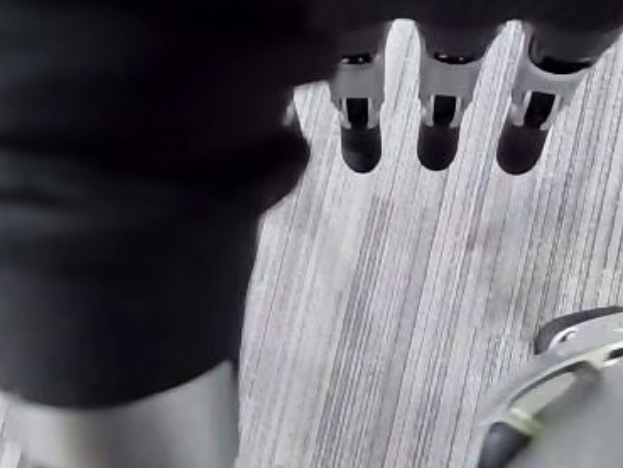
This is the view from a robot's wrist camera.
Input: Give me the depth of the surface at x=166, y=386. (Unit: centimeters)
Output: It's roughly 6.6 cm from the lens.
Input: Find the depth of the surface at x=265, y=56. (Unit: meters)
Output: The camera is 0.054 m from the surface at x=265, y=56.
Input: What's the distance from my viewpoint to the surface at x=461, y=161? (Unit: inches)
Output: The surface at x=461, y=161 sits about 24.4 in away.
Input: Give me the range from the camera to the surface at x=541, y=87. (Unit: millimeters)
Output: It's roughly 131 mm from the lens.
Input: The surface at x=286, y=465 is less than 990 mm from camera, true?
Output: Yes
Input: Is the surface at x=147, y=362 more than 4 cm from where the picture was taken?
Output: Yes
